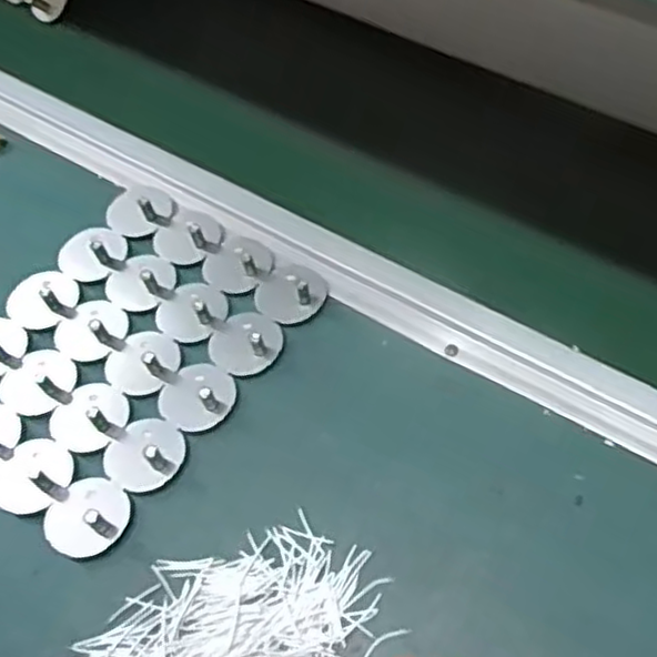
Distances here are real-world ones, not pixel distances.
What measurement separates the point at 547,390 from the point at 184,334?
22.9 centimetres

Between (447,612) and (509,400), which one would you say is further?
(509,400)

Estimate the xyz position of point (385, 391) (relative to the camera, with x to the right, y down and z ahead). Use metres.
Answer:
(0.036, 0.040, 0.458)

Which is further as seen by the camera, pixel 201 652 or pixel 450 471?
pixel 450 471

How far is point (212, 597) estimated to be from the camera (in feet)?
1.290

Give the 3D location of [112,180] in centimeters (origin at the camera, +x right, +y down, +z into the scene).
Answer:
(-15.4, -10.5, 58.5)

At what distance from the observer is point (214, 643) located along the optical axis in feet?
1.245

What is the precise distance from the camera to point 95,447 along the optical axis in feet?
1.489

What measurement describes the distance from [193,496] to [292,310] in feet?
0.439

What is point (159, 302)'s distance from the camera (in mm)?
514

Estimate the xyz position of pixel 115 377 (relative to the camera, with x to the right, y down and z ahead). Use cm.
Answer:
(-12.8, 3.3, 48.1)

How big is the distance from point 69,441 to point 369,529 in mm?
184

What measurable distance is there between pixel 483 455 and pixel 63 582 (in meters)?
0.238

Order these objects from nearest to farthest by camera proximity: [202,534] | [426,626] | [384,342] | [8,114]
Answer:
1. [426,626]
2. [202,534]
3. [384,342]
4. [8,114]

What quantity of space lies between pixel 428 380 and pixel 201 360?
0.466ft

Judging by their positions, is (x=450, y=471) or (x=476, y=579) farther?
(x=450, y=471)

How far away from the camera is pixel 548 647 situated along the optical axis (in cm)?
35.7

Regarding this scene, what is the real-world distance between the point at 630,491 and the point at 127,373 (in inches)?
12.06

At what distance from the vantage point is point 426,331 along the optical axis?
1.568 ft

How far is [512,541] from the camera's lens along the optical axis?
393 mm

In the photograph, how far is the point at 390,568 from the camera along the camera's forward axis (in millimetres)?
393

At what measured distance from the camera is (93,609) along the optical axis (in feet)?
1.317

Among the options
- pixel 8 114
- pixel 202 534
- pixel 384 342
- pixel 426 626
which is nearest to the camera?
pixel 426 626
